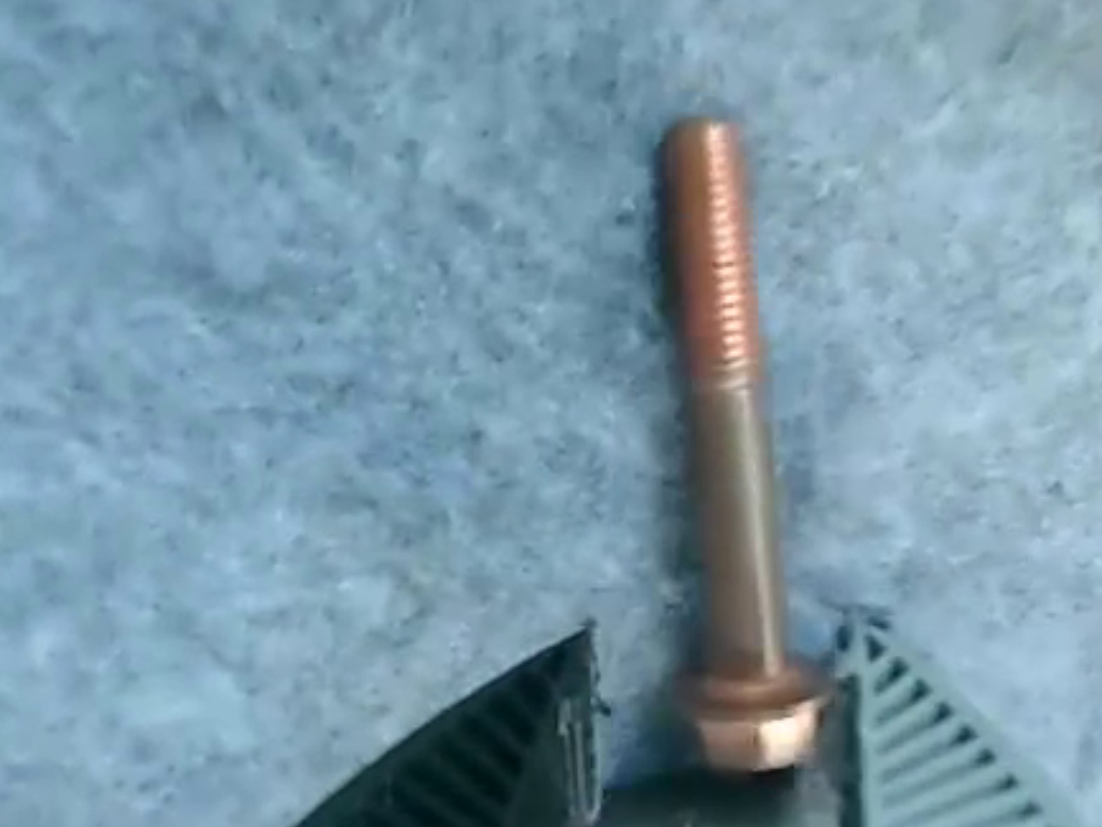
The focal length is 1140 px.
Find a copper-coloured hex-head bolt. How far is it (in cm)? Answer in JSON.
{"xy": [759, 701], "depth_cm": 13.5}
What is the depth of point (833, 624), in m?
0.150
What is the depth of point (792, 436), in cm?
14.3
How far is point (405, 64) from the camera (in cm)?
12.4
